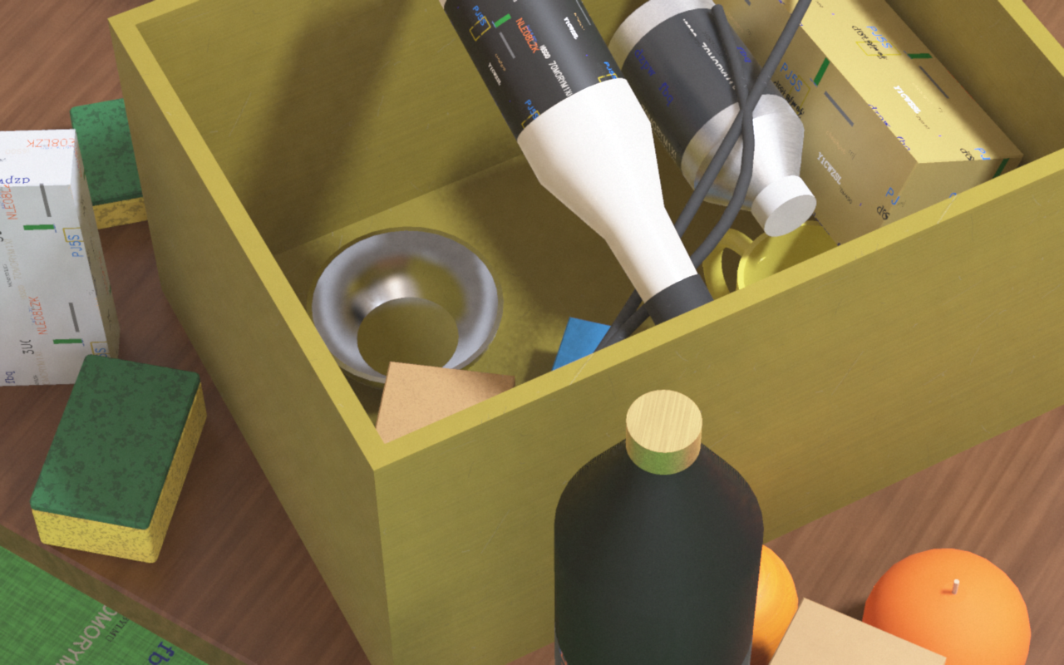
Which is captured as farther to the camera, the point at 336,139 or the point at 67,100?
the point at 67,100

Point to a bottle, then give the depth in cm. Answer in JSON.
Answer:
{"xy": [706, 107], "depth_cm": 135.4}

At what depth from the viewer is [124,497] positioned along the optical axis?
54.29 inches

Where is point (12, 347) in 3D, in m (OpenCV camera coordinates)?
(-0.276, 0.008, 1.440)

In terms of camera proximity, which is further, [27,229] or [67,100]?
[67,100]

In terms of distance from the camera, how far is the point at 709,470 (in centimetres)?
109.9

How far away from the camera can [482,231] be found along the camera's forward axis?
152.4 cm

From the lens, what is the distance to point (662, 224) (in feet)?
4.19

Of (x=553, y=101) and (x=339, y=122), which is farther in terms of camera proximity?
(x=339, y=122)

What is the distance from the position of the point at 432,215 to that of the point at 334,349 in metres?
0.12

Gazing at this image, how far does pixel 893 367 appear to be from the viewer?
133.0cm

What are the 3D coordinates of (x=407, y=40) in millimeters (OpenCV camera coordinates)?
(-66, -154, 1434)

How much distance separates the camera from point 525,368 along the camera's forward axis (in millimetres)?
1468

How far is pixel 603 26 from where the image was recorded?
150.6 cm

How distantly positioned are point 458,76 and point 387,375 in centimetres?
18.8

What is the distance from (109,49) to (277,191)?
0.657 feet

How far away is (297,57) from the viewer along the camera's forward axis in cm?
140.2

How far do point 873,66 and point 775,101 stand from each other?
58mm
